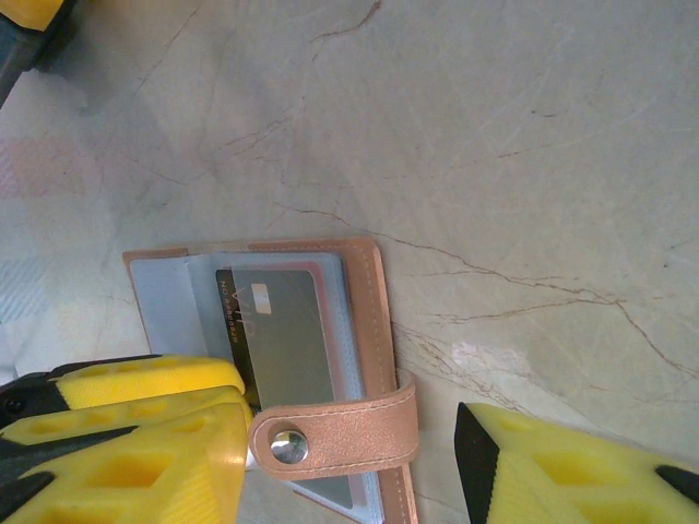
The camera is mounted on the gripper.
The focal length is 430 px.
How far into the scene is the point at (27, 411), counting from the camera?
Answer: 14.7 centimetres.
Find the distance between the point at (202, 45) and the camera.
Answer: 15.5 centimetres.
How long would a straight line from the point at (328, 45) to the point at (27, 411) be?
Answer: 15.6 centimetres.
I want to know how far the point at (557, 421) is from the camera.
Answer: 10.2 centimetres.
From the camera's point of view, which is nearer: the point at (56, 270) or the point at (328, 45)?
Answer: The point at (328, 45).
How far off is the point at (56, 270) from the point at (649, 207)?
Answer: 39.3 centimetres.
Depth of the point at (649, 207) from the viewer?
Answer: 8.0 centimetres.
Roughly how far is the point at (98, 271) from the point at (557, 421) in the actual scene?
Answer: 28.0 centimetres.
